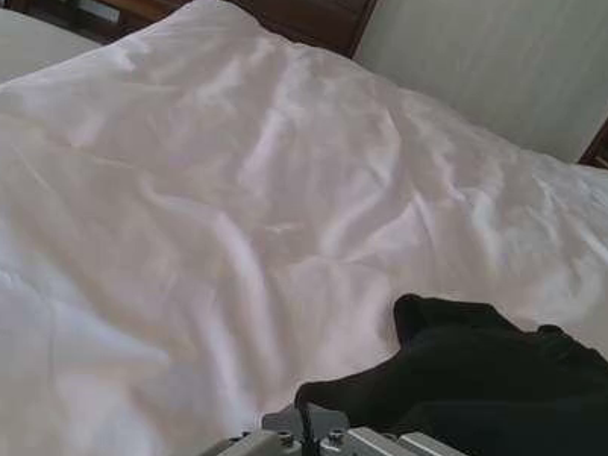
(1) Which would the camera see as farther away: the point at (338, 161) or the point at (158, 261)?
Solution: the point at (338, 161)
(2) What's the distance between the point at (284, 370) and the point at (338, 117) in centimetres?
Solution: approx. 66.1 centimeters
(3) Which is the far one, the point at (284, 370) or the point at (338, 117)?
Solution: the point at (338, 117)
